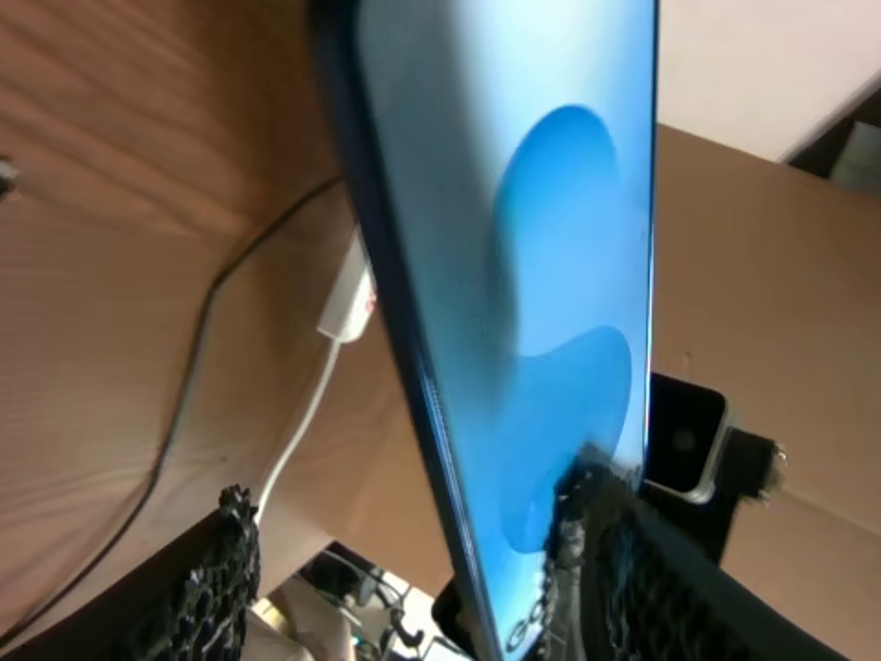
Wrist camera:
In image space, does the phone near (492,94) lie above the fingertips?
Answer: Yes
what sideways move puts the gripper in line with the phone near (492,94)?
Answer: Right: 0.8 centimetres
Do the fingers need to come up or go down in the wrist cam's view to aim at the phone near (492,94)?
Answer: Up
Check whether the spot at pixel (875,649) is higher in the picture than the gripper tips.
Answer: No
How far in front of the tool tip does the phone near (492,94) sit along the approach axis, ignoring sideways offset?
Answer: 1.2 centimetres
